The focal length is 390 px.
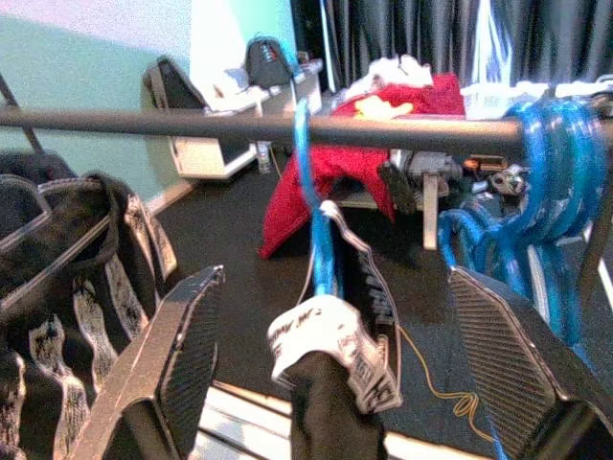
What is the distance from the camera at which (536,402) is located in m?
0.071

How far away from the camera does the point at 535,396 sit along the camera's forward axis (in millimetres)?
71

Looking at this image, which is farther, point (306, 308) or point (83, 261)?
point (83, 261)

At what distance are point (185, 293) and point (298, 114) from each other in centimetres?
18.0

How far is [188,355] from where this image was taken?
78 millimetres

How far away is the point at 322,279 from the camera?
0.229 meters

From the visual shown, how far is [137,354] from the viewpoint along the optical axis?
3.01 inches

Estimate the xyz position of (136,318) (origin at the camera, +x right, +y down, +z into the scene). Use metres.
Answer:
(-0.217, 0.120, 0.491)

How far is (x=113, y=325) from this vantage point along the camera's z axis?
46.5 cm

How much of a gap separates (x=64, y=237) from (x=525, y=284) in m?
0.423

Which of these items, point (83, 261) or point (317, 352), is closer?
point (317, 352)

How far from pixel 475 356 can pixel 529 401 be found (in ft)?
0.079

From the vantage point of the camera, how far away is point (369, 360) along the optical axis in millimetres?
200

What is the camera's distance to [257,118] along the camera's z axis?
26.9 cm

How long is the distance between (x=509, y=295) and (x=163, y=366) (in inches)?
3.00

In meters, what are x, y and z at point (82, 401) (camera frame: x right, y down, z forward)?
(-0.247, 0.195, 0.425)

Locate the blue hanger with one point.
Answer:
[316,230]
